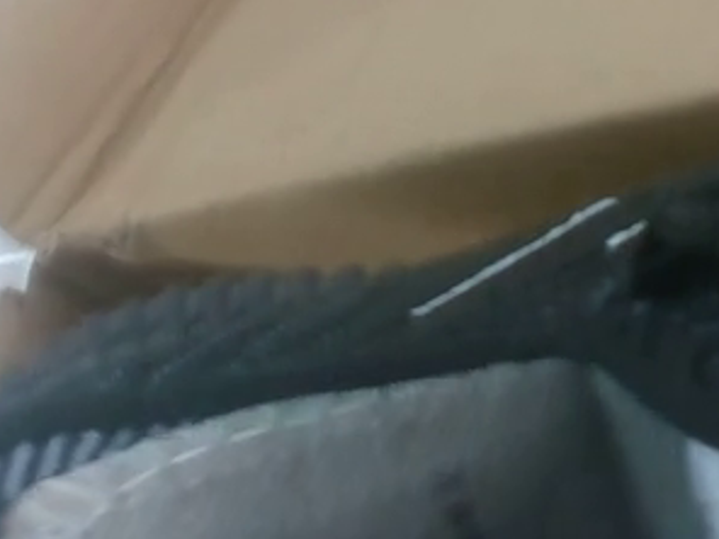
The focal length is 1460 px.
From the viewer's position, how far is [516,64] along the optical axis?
264 mm

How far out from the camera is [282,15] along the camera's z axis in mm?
324

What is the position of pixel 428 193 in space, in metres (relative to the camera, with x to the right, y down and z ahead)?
(0.012, -0.014, 0.258)

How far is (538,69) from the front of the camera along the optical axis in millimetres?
259

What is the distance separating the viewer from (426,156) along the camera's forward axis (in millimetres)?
252

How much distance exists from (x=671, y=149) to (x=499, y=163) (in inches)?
1.15

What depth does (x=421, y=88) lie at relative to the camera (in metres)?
0.271

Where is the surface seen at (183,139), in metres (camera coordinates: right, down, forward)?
(-0.035, -0.026, 0.289)

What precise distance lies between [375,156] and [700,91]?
0.190ft

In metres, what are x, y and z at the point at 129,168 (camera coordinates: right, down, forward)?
(-0.045, -0.020, 0.288)

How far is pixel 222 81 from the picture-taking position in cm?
30.6

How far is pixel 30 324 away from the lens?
0.891ft

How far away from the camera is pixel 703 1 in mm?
257

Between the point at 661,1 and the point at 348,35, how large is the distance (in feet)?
0.229

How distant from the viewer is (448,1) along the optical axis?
298mm
